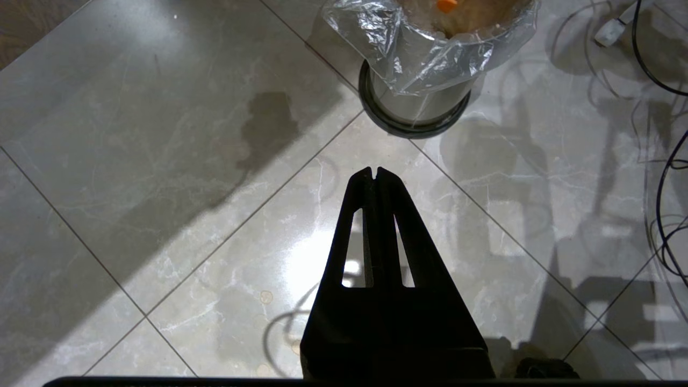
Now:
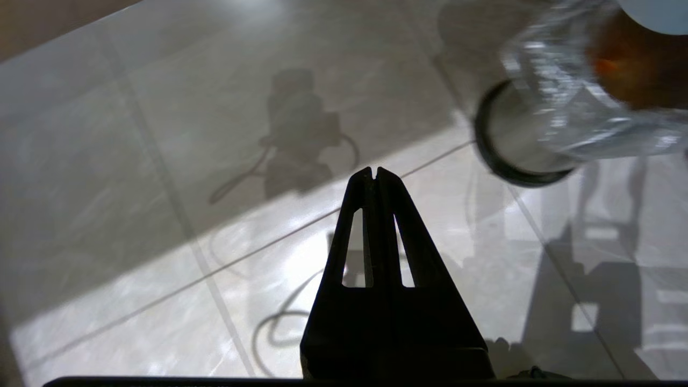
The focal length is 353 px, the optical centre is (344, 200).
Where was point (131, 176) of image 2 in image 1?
[42, 243]
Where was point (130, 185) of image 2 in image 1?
[44, 252]
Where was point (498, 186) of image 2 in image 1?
[401, 143]
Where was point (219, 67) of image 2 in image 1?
[100, 112]
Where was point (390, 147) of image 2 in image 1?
[287, 138]
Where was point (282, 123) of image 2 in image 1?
[177, 148]
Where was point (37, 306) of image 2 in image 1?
out of view
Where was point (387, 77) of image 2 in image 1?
[267, 72]
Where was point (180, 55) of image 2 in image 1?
[58, 111]
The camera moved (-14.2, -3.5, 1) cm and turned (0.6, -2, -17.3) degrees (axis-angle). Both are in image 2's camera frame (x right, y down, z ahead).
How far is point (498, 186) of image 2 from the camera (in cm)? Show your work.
Same point in image 1: (401, 143)
Lens distortion: small
Without the rotation = (401, 143) rotated by (-0.6, 2, 17.3) degrees = (427, 168)
Parallax in x = 427 - 498 = -71 px
Pixels from centre = 427 - 344 = 83 px
Depth = (focal length * move right - pixels from centre * move ahead) / parallax = (353 * (-14.2) - 83 * 1) / (-71) = (-5012.6 - 83) / (-71) = -5095.6 / (-71) = 71.8 cm
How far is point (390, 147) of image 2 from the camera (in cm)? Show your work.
Same point in image 1: (287, 138)
Lens distortion: small
Without the rotation = (287, 138) rotated by (-0.6, 2, 17.3) degrees = (320, 130)
Parallax in x = 320 - 390 = -70 px
Pixels from centre = 320 - 344 = -24 px
Depth = (focal length * move right - pixels from centre * move ahead) / parallax = (353 * (-14.2) - (-24) * 1) / (-70) = (-5012.6 - (-24)) / (-70) = -4988.6 / (-70) = 71.3 cm
